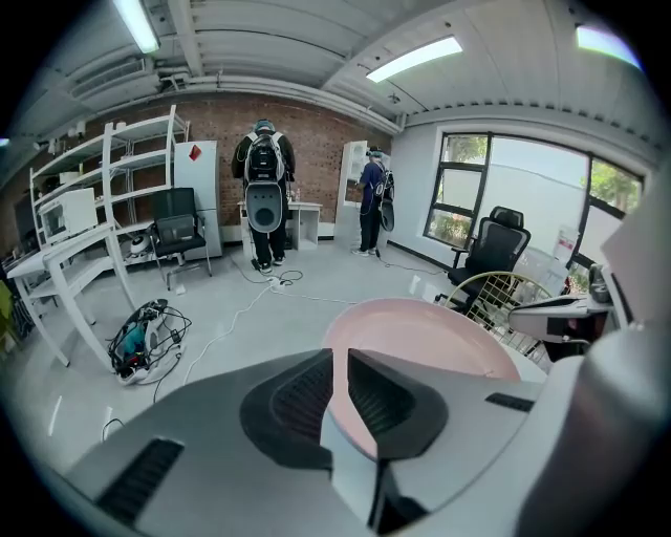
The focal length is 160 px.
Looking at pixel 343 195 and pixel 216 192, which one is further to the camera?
pixel 343 195

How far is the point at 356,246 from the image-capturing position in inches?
111.61

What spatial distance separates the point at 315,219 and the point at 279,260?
94.5 cm

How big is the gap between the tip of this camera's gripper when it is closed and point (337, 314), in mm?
1173

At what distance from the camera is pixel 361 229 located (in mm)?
2485

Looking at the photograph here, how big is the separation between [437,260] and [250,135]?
3252 mm

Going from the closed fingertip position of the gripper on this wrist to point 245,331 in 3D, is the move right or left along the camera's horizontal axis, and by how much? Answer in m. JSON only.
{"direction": "left", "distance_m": 0.625}

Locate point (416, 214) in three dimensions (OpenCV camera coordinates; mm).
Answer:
(1528, -1142, 2842)

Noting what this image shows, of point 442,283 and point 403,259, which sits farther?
point 403,259

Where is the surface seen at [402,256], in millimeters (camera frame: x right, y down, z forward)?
(1186, -301, 2862)

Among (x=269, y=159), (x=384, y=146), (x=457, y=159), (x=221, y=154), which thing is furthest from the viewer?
(x=384, y=146)

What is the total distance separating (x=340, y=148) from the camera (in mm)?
2488

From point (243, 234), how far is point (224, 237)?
0.642m

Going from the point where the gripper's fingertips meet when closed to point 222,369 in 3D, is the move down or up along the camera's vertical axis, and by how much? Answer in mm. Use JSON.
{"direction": "down", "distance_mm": 469}

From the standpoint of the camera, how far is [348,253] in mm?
2604

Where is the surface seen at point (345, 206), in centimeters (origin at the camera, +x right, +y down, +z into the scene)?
(11.5, -118.1, 269.5)

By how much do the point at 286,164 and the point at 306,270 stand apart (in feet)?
3.794

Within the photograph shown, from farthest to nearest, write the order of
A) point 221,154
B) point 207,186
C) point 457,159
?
point 457,159, point 221,154, point 207,186

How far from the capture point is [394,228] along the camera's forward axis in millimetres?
3324

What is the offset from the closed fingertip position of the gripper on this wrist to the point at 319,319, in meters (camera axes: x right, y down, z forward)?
(-0.156, 0.300, 1.048)

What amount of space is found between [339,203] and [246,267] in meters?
1.996

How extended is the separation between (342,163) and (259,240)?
219.0 cm

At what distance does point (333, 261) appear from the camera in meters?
2.193

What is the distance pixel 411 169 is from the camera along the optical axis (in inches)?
105.94

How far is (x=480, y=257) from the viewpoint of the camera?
3.961ft

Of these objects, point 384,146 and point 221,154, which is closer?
point 221,154

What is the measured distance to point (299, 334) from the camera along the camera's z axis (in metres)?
1.001
